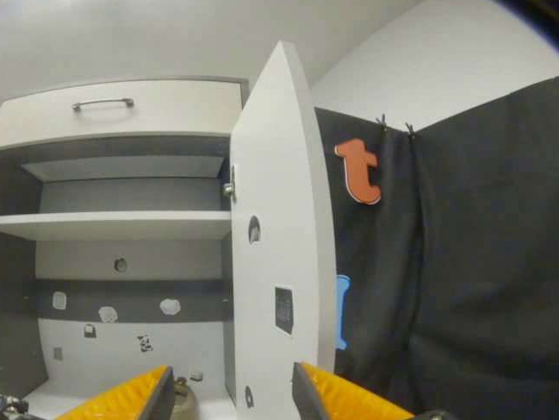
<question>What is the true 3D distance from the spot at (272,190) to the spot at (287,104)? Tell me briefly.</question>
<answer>A straight line from the spot at (272,190) to the spot at (287,104) would be 3.5in long.</answer>
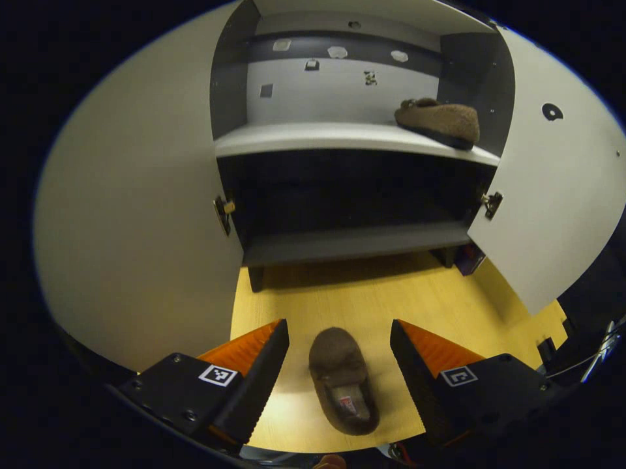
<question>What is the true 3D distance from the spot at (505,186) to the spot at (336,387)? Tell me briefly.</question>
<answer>A straight line from the spot at (505,186) to the spot at (336,387) would be 18.6in long.</answer>
